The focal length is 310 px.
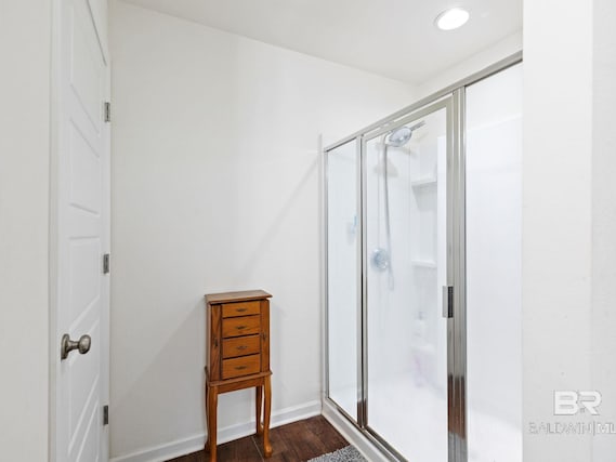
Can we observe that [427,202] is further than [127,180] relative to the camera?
No

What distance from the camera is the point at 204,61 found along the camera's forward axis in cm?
190

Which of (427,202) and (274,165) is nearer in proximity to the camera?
(427,202)

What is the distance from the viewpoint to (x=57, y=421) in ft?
2.64

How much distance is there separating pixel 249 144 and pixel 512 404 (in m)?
1.94

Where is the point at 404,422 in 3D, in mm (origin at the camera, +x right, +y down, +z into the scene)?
(499, 992, 1604)

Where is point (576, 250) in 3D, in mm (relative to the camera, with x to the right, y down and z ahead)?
(510, 37, 580)

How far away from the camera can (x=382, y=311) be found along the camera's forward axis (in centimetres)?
176

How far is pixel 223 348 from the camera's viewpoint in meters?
1.69

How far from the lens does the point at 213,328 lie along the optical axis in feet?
5.54

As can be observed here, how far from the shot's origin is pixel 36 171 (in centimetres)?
70

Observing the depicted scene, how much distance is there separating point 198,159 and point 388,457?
194cm

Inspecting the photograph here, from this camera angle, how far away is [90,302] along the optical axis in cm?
129

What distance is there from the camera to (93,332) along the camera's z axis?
4.46ft

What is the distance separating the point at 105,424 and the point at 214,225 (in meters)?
1.15

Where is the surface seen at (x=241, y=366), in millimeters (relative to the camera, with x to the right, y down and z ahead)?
(-361, 742, 1724)

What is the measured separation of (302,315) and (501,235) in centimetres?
132

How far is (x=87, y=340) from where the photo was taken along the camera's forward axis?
92 cm

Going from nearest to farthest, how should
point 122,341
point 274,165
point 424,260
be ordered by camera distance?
1. point 424,260
2. point 122,341
3. point 274,165

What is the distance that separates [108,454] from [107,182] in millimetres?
1403

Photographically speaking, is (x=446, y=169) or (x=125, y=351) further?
(x=125, y=351)

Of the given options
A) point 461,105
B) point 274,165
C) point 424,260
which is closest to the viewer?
point 461,105

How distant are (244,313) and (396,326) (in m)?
0.84
